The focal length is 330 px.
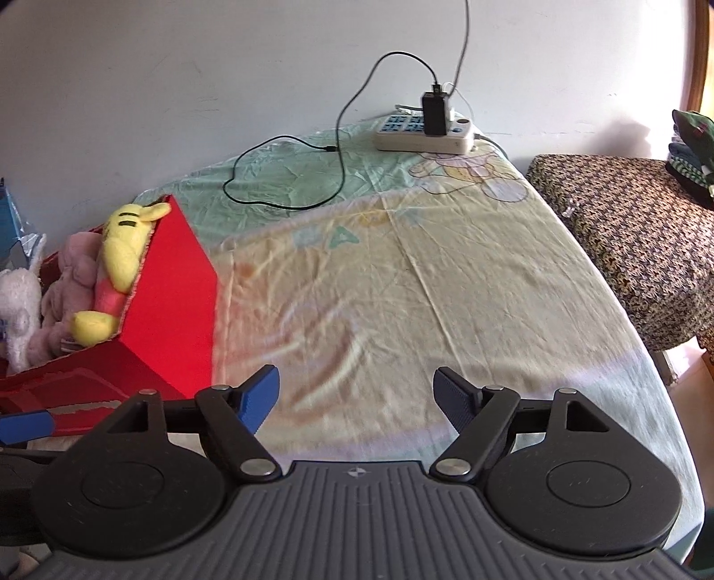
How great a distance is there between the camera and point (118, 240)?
20.5cm

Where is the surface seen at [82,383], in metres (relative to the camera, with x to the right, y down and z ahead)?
(-0.223, 0.076, 0.190)

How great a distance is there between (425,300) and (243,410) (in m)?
0.242

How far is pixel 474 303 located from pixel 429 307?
1.70 inches

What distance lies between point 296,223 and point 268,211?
74mm

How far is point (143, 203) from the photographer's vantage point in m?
0.609

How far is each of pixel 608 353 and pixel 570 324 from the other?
0.160 ft

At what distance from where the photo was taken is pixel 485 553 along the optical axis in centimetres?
3.4

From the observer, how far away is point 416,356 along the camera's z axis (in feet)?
0.903

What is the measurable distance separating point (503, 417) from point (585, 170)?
31.97 inches

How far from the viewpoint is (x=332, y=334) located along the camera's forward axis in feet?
0.998

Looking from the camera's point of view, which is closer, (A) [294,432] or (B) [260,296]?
(A) [294,432]

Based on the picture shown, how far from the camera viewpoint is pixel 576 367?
23.3 centimetres

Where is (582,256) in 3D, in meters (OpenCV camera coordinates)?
(0.250, -0.036, 0.310)

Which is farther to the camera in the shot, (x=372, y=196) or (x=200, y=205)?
(x=200, y=205)

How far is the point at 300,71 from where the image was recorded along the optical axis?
21.18 inches

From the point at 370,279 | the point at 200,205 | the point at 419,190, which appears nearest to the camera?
the point at 370,279

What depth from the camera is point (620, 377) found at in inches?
8.43

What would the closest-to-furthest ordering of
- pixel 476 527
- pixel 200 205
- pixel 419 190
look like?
pixel 476 527 < pixel 419 190 < pixel 200 205

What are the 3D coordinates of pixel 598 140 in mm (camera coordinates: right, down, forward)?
(676, -419, 690)

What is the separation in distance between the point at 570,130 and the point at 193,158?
929mm

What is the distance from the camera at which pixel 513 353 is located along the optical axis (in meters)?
0.256

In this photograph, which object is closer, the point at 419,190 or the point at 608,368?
the point at 608,368
